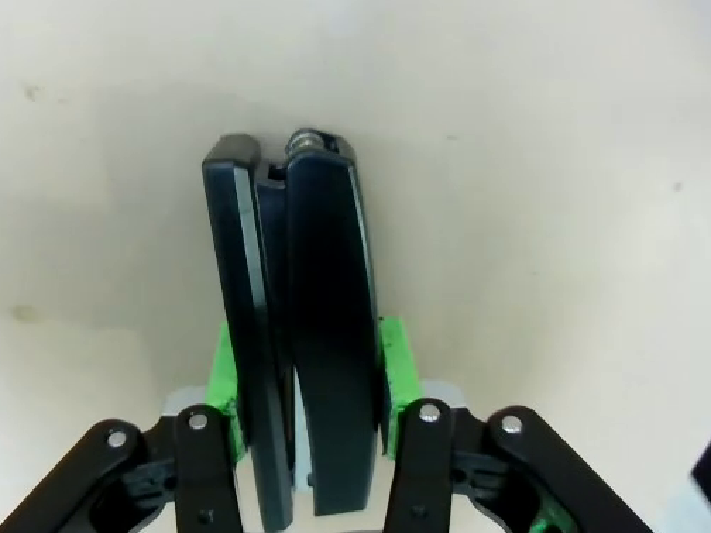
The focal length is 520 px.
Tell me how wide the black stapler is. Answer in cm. around 3.5cm
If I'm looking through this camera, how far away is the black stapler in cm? around 12.1cm
